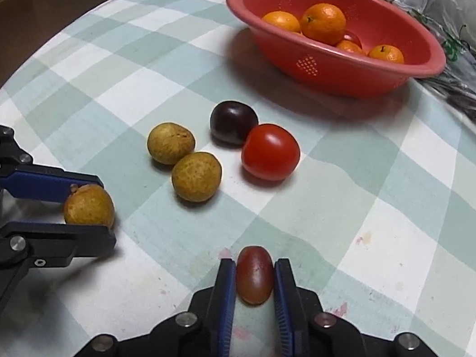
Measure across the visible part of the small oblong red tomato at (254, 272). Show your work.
Actual size ≈ 2.9 cm
Endpoints: (254, 245), (254, 306)
Size in the image = 306 − 245 = 61 px
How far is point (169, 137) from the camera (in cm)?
14.4
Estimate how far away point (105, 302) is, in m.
0.118
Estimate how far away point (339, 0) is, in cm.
24.4
